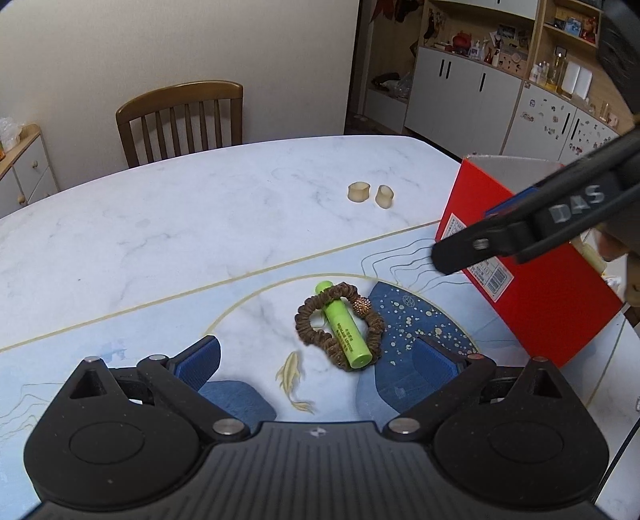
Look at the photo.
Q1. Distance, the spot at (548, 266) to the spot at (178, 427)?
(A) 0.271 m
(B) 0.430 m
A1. (A) 0.271 m

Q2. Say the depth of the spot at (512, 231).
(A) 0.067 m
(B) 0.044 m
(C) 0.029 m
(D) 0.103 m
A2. (D) 0.103 m

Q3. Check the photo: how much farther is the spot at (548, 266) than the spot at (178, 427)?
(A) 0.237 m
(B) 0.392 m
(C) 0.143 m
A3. (C) 0.143 m

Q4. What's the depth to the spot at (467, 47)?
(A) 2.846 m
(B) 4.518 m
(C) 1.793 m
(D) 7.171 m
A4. (C) 1.793 m

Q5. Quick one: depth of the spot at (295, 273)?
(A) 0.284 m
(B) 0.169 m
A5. (A) 0.284 m

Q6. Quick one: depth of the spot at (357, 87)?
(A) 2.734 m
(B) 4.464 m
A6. (A) 2.734 m

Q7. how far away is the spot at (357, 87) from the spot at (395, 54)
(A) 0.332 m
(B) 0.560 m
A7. (B) 0.560 m

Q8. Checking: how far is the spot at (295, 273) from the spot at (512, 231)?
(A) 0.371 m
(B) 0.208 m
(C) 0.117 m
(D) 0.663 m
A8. (B) 0.208 m

